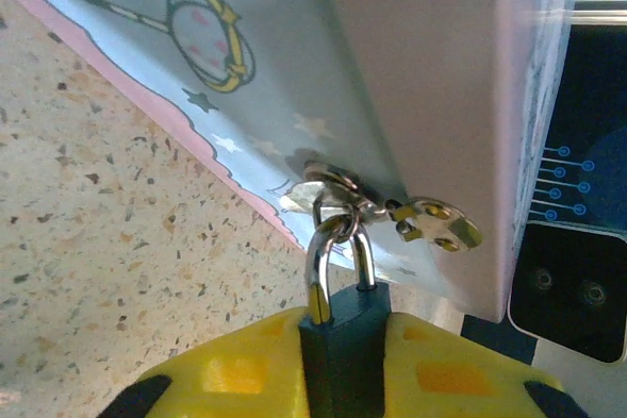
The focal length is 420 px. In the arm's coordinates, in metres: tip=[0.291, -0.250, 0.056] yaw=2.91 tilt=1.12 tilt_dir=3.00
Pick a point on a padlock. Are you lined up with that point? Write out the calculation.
Padlock: at (339, 358)
Where the gripper would land if lowered vertically: (195, 280)
Gap right in the picture: about -0.013 m (measured in the arm's xy plane; from this camera angle, the point appears right of the landing spot)
Gap up in the picture: about 0.006 m (measured in the arm's xy plane; from this camera angle, the point appears below the landing spot)
Picture right, in the arm's axes = (cos(yaw), sin(yaw)) = (cos(2.91), sin(2.91)) = (-0.973, 0.230)
Picture up, in the arm's axes = (-sin(yaw), cos(yaw)) = (-0.230, -0.973)
Move = gap right * picture right + gap up * picture up = -0.013 * (-0.973, 0.230) + 0.006 * (-0.230, -0.973) = (0.011, -0.009) m
Target = tip + move = (0.291, -0.250) + (0.011, -0.009) = (0.302, -0.259) m
Distance to move = sqrt(0.011^2 + (-0.009)^2) = 0.014 m
Lined up (within 0.02 m)? 0.014 < 0.02, so yes
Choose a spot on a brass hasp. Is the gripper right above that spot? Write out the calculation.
Brass hasp: at (436, 227)
Where the gripper would land if lowered vertically: (195, 280)
Gap right in the picture: about 0.009 m
Gap up in the picture: about 0.027 m
Picture right, in the arm's axes = (cos(yaw), sin(yaw)) = (cos(2.91), sin(2.91)) = (-0.973, 0.230)
Picture up, in the arm's axes = (-sin(yaw), cos(yaw)) = (-0.230, -0.973)
Move = gap right * picture right + gap up * picture up = 0.009 * (-0.973, 0.230) + 0.027 * (-0.230, -0.973) = (-0.015, -0.024) m
Target = tip + move = (0.291, -0.250) + (-0.015, -0.024) = (0.276, -0.274) m
Distance to move = sqrt((-0.015)^2 + (-0.024)^2) = 0.028 m
Lined up (within 0.02 m)? 0.028 >= 0.02, so no
